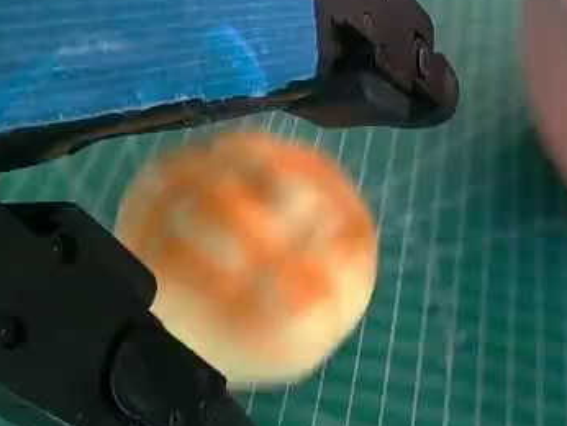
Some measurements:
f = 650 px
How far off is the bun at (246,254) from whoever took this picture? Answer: About 6.3 in
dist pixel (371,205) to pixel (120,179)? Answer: About 3.5 in
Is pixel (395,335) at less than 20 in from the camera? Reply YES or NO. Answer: YES
